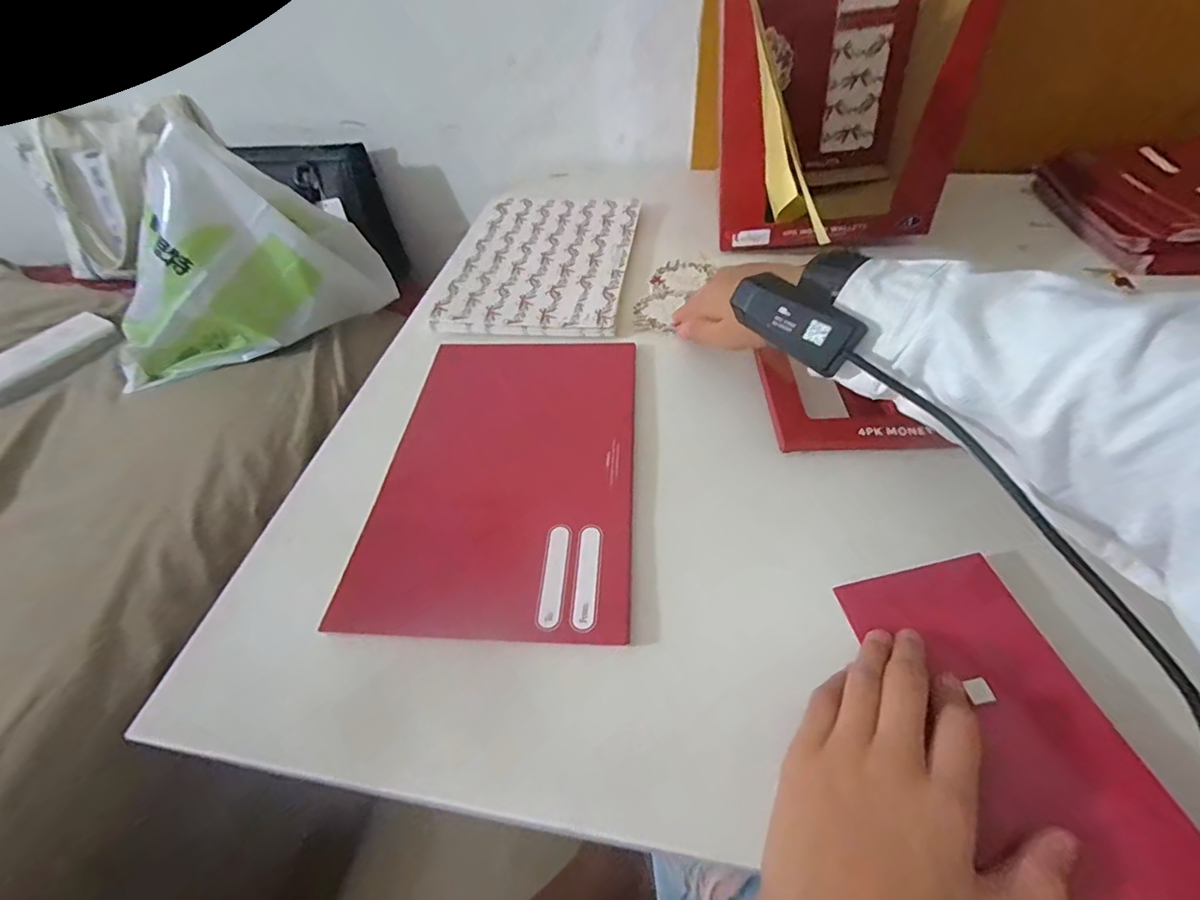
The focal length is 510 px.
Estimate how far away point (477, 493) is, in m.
0.360
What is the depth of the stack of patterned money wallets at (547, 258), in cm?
54.4
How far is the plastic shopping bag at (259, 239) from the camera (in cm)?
60.7
